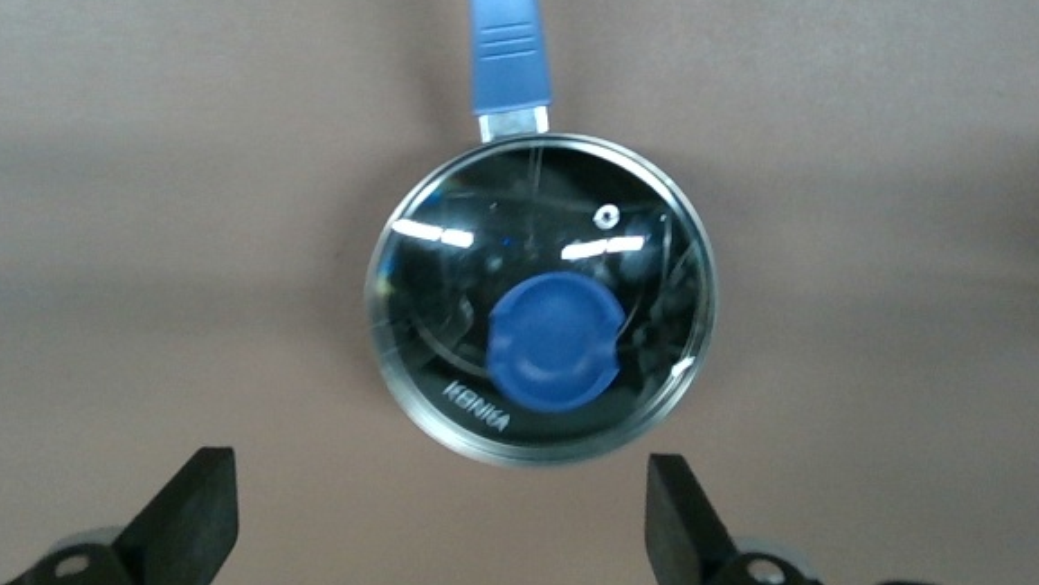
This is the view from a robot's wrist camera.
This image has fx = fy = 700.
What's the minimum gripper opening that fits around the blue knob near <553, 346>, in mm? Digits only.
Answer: 54
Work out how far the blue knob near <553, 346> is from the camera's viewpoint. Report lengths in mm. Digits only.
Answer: 293
